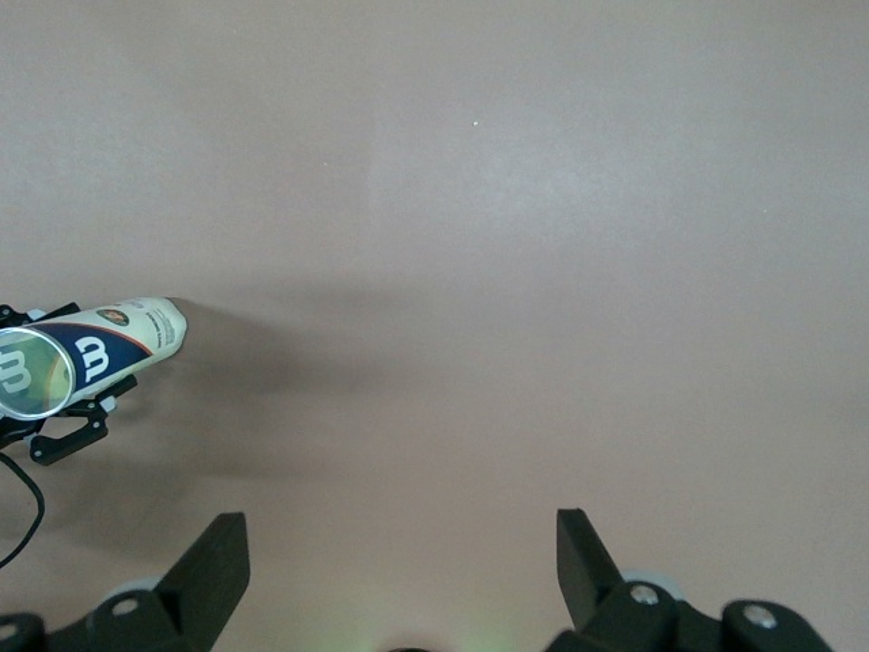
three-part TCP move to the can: 0.305 m left, 0.001 m up, 0.279 m forward
